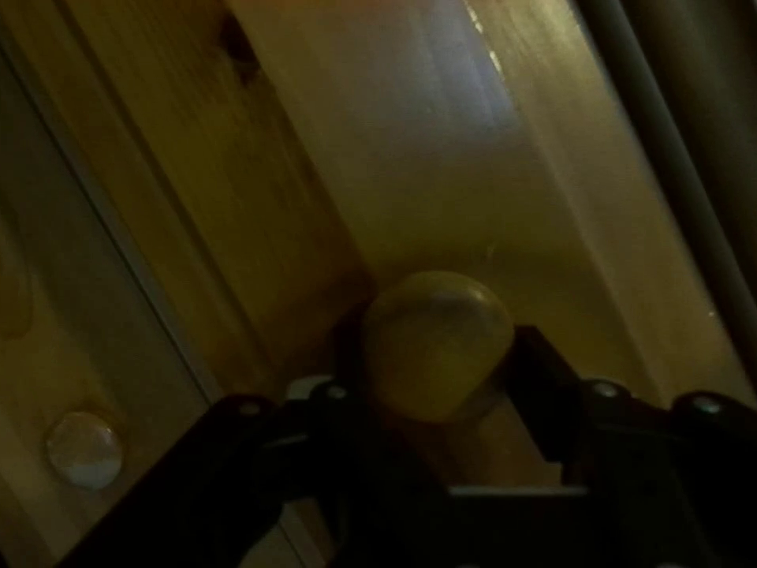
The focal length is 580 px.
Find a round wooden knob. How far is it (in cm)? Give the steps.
Pixel: (435, 328)
Edges: (379, 399), (480, 282)
Apparent size = sqrt((480 - 379)^2 + (399 - 282)^2) = 155 px
True size: about 4.3 cm
Depth = focal length * true size / apparent size = 580 * 4.3 / 155 = 16.1 cm
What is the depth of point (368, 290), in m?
0.177
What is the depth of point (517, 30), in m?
0.164
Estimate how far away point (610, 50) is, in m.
0.253
